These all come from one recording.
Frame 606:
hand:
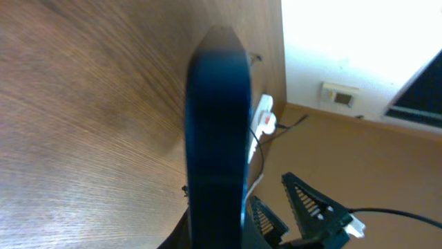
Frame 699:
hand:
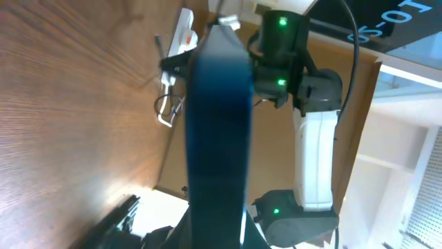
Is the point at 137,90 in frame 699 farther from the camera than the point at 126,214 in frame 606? yep
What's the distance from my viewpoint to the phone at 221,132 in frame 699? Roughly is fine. 51 mm
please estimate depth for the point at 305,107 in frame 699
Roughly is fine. 350 mm
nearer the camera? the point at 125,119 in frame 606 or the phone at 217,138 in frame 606 the phone at 217,138 in frame 606
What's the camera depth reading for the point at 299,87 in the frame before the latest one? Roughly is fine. 921 mm
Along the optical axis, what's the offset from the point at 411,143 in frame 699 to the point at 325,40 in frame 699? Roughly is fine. -1072 mm
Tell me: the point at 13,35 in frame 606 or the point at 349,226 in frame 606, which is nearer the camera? the point at 13,35 in frame 606
